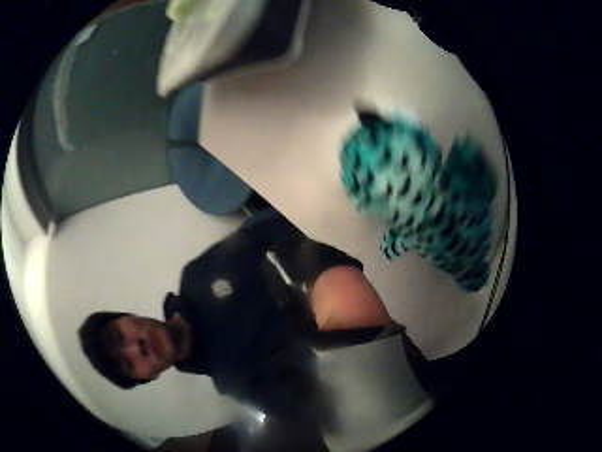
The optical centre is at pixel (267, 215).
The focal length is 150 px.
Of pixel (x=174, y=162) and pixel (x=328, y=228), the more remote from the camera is pixel (x=174, y=162).
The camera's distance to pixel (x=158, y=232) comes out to 98.0 centimeters.
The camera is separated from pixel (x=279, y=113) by 16.8 centimeters.
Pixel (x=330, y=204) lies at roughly 16.3 centimeters from the camera.
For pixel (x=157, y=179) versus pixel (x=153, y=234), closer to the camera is pixel (x=153, y=234).
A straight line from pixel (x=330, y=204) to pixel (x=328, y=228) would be 3.3 centimeters long.
